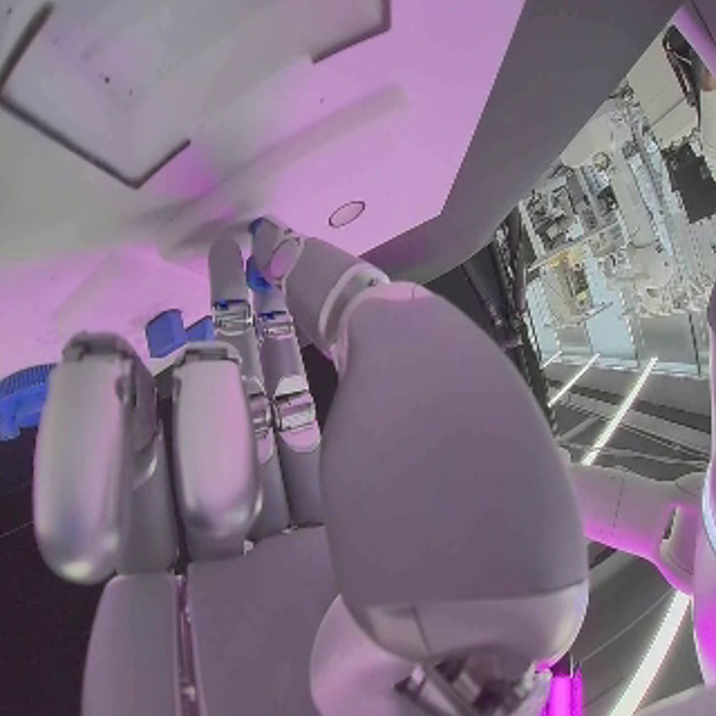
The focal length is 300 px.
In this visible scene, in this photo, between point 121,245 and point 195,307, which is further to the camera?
point 195,307

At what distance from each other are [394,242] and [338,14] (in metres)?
0.244

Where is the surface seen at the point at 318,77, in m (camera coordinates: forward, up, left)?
(0.075, 0.067, 0.011)

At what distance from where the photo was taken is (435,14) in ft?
0.224

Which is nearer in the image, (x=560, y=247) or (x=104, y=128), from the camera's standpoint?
(x=104, y=128)

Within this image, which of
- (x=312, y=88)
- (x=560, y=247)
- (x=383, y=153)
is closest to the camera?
(x=312, y=88)

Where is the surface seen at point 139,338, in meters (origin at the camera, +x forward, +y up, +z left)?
(0.168, 0.009, 0.143)

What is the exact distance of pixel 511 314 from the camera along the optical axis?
678 millimetres

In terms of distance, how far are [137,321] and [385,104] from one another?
0.159 meters

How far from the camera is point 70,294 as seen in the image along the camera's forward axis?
96mm

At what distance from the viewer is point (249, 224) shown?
12.7cm

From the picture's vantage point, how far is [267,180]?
0.107 meters

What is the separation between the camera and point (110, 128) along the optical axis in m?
0.040

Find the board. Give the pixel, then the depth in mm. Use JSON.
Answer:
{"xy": [265, 12], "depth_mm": 38}

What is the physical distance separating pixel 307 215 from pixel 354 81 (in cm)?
7.1

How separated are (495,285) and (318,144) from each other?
0.703 metres

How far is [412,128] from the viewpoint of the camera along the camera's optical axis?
122mm

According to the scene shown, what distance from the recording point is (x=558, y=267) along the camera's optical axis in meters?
2.861
